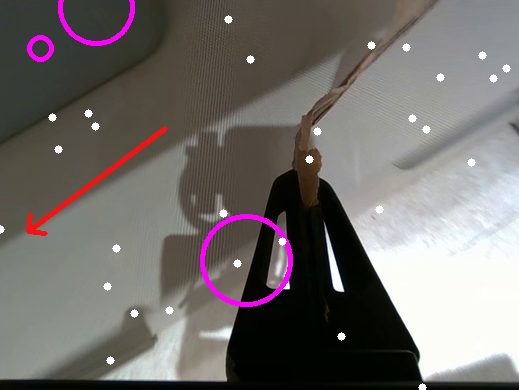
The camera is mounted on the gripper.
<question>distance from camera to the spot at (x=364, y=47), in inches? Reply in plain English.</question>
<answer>Estimated at 8.8 in.</answer>
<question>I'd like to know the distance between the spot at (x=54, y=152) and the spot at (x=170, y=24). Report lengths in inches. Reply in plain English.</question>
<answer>Estimated: 4.2 in.</answer>
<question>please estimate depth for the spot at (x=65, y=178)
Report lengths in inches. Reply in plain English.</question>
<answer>Around 8.2 in.</answer>
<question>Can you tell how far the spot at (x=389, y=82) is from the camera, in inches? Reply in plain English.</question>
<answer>Looks like 8.5 in.</answer>
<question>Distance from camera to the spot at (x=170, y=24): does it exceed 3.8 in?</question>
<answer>Yep</answer>
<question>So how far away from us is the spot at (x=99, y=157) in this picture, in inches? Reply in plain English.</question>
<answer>It's about 8.3 in away.</answer>
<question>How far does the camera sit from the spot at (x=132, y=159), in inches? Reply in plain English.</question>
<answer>The camera is 8.3 in from the spot at (x=132, y=159).</answer>
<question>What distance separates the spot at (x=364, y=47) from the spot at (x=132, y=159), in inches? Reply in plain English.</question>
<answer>It's about 6.2 in.</answer>
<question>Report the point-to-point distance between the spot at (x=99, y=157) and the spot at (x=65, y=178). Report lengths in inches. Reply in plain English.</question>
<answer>It comes to 0.9 in.</answer>
